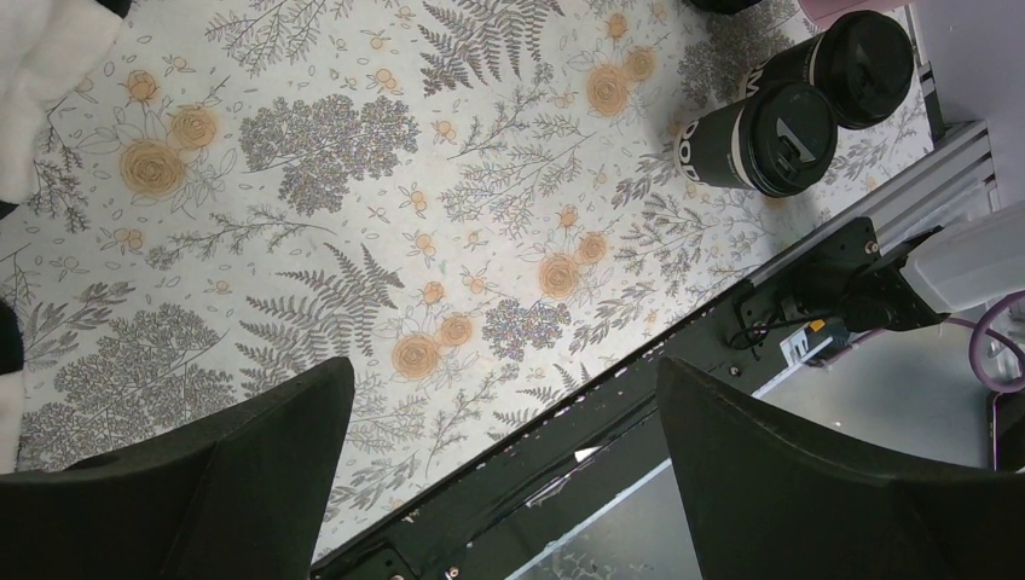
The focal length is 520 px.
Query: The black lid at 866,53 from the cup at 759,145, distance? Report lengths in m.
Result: about 0.123m
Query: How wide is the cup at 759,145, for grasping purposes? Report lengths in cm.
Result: about 8.0cm
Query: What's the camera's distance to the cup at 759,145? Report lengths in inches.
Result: about 15.2in
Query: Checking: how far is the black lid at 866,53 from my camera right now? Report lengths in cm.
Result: about 40.4cm
